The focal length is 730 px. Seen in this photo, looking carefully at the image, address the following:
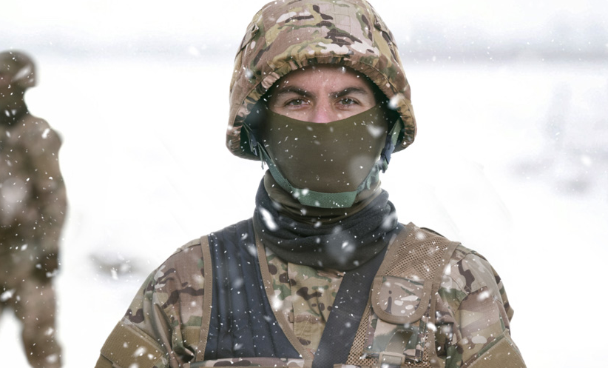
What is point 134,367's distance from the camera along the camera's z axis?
230cm

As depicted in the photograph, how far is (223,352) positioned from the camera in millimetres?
2293

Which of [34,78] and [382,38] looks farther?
[34,78]

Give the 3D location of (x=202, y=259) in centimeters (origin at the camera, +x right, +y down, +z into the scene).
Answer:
(-35, 26, 246)

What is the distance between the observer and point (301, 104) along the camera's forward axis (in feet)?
8.35

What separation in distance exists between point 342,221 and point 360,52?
0.59 m

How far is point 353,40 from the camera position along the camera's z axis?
101 inches

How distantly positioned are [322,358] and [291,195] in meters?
0.57

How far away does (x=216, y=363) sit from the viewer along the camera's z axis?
2.27 m

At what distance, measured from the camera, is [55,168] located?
4.94 meters

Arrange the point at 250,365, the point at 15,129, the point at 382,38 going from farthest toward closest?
the point at 15,129 → the point at 382,38 → the point at 250,365

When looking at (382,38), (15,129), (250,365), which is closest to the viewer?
(250,365)

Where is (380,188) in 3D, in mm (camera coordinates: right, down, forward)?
(277, 16, 2630)

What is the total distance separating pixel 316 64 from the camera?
2.53m

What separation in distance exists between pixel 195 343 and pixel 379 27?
54.5 inches

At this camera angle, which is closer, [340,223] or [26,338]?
[340,223]

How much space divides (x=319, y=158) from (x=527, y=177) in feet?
24.2

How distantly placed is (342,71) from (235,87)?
422 millimetres

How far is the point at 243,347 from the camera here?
2295 mm

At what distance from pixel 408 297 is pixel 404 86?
799 millimetres

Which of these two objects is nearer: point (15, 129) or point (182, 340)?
point (182, 340)

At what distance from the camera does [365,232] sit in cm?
240

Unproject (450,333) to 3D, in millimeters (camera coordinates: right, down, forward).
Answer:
(451, 461, 2243)
